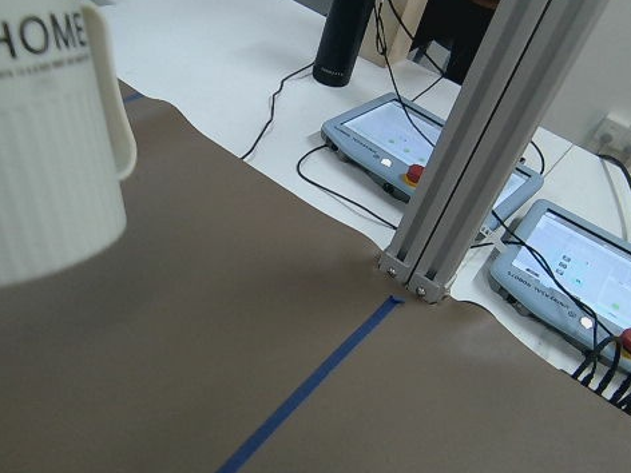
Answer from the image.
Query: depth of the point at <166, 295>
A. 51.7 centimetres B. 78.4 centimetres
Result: A
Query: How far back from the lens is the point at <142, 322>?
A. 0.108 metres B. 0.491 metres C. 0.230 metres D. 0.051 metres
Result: B
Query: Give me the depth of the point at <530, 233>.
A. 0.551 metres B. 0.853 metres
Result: B
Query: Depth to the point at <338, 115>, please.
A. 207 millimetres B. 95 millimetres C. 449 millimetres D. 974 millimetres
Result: D
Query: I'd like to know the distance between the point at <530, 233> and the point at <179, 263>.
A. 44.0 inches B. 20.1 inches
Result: B
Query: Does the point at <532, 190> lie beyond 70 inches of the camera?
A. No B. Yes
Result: A
